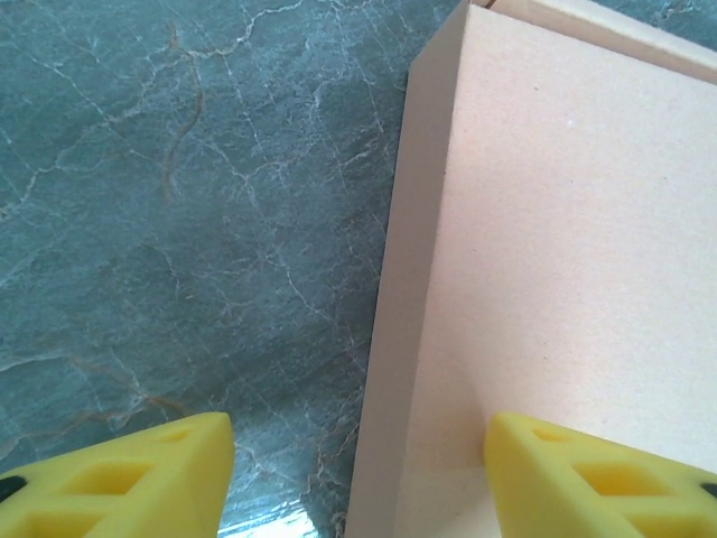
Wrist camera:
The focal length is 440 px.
quick q: point 503,421 farther from cam than point 186,211?
(a) Yes
(b) No
Answer:
(b) No
What is the distance between the camera and point 667,205?
(a) 19 cm
(b) 11 cm
Answer:
(b) 11 cm
quick check: point 286,197 or point 491,39 closer to cam?
(a) point 286,197
(b) point 491,39
Answer:
(b) point 491,39
If I drew a straight line from point 491,39 to point 586,278, how long would it be?
(a) 6 cm
(b) 12 cm
Answer:
(a) 6 cm
Depth reading at point 586,278?
(a) 5 cm
(b) 10 cm
Answer:
(b) 10 cm
Could you work out the distance between point 186,211 and point 667,205?
(a) 6 cm
(b) 12 cm
(c) 25 cm
Answer:
(b) 12 cm
